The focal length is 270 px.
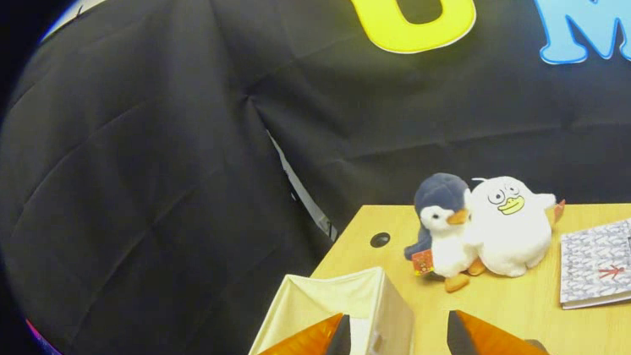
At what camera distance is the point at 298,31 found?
2.164ft

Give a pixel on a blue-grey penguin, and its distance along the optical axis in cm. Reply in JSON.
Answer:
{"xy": [444, 226], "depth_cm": 36.9}

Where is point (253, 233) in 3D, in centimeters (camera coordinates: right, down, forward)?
(-22.5, 21.4, 91.8)

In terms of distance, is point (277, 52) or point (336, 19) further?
point (277, 52)

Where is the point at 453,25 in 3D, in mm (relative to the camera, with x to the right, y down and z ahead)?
(253, -380, 433)

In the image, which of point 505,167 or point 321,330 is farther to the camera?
point 505,167

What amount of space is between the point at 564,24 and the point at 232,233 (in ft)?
3.633

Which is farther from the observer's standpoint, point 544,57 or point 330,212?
point 330,212

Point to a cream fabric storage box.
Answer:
(364, 314)

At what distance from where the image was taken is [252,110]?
3.048 ft

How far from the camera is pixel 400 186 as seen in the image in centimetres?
76.4

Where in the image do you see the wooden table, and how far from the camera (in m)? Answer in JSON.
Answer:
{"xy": [592, 331], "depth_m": 0.166}

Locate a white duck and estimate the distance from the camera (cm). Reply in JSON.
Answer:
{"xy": [512, 226], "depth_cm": 32.2}

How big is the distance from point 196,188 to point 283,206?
345 millimetres

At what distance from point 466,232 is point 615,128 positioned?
1.497ft

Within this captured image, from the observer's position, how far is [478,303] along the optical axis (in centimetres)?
35.3

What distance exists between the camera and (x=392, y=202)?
81.4 centimetres

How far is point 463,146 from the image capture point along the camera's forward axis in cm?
58.1

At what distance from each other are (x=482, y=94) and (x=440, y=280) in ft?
1.519

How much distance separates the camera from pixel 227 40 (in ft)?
2.634

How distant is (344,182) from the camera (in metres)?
0.892
